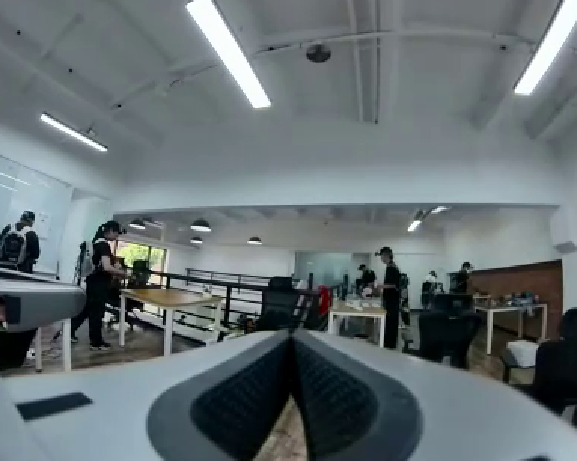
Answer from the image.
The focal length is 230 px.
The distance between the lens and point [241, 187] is 349 centimeters.
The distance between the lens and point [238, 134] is 371 centimeters.
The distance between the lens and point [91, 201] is 421 centimeters.
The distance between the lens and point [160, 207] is 391 centimeters.
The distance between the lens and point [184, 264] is 608 centimeters.
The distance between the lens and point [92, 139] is 280 centimeters.
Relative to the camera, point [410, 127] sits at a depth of 291 centimeters.
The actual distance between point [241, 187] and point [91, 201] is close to 381 centimeters.
